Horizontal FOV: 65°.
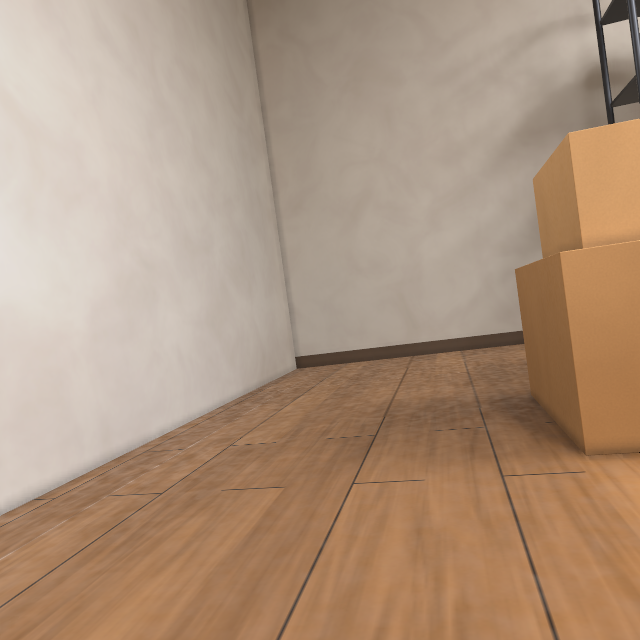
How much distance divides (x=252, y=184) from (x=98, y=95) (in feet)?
5.052

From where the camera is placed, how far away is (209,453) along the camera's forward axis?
1573 mm

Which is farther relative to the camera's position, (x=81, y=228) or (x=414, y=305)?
(x=414, y=305)

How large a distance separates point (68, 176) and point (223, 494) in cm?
114.9

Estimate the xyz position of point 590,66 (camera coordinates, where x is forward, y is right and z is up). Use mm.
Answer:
(3207, 1725, 1617)

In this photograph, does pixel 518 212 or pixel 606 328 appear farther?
pixel 518 212

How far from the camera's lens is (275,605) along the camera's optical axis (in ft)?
2.259

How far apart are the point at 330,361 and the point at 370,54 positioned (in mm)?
2192

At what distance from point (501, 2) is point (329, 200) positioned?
5.572 feet

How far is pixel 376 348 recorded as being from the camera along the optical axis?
11.838 ft

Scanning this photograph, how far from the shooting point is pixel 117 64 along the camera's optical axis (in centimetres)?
198.5

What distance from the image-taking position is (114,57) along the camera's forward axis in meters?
1.971

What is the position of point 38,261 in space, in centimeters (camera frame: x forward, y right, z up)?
(146.2, -81.9, 17.0)

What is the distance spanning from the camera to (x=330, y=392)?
2.442 m

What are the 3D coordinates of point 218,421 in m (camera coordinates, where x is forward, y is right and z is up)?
(2.086, -0.421, -0.421)

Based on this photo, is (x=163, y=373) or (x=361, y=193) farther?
(x=361, y=193)

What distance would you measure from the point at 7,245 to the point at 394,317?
8.562 ft

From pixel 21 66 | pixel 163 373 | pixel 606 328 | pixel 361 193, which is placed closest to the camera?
pixel 606 328

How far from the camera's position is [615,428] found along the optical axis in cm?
108.6

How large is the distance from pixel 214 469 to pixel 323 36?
3312 millimetres

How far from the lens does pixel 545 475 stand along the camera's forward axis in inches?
40.21

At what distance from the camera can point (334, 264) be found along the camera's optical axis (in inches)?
144.02

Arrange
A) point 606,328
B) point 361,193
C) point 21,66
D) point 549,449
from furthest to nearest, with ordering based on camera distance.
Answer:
1. point 361,193
2. point 21,66
3. point 549,449
4. point 606,328
